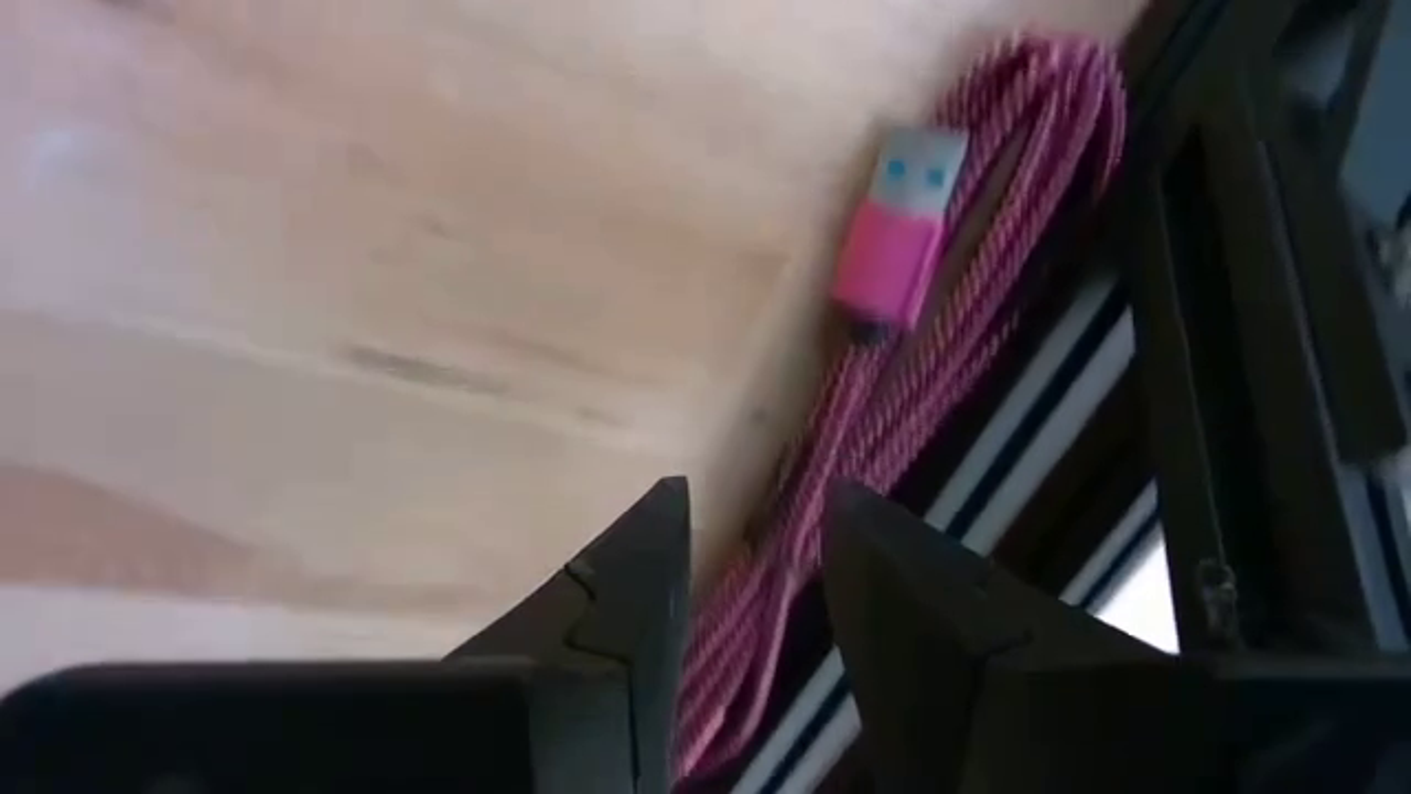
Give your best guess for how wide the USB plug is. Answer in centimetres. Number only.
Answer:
1.5
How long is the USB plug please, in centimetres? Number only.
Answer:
3.2
